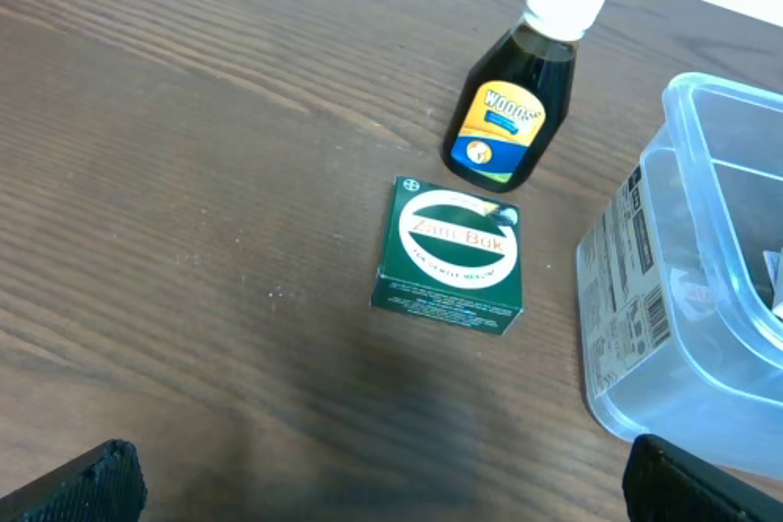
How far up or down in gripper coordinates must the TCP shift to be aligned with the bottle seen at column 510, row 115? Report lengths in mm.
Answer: Up by 36 mm.
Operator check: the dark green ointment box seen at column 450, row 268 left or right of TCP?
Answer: Right.
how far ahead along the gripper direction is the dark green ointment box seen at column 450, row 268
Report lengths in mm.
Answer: 134 mm.
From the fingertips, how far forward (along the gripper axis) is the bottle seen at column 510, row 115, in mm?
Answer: 193 mm.
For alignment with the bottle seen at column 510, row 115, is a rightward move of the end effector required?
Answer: Yep.
